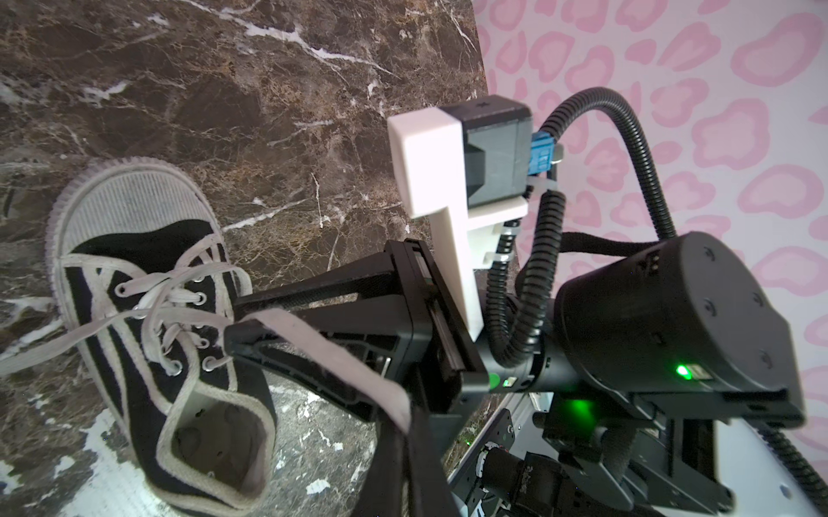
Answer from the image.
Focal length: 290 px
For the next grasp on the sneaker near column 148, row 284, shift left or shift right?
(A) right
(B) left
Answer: (B)
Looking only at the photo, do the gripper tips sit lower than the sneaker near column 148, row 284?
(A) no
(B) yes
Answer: (B)
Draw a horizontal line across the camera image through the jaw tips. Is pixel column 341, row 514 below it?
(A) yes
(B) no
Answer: (A)
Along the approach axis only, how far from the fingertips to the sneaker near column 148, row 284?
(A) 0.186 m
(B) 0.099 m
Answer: (B)
